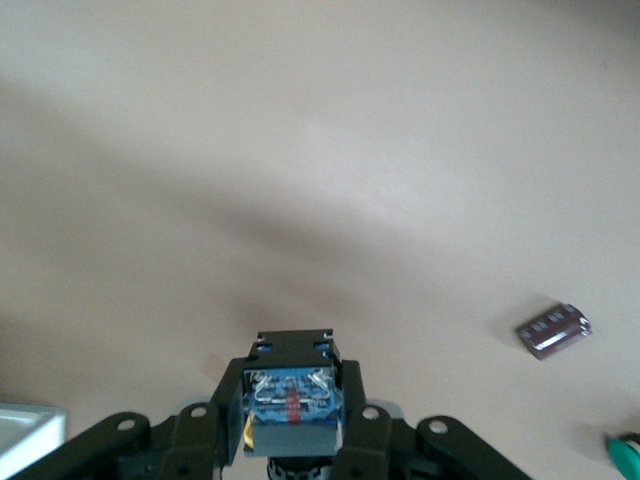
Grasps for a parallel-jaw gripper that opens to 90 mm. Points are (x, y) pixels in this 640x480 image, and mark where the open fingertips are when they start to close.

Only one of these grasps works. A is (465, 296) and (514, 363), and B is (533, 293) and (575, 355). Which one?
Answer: B

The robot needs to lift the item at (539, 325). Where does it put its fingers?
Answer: [[535, 304], [561, 350]]

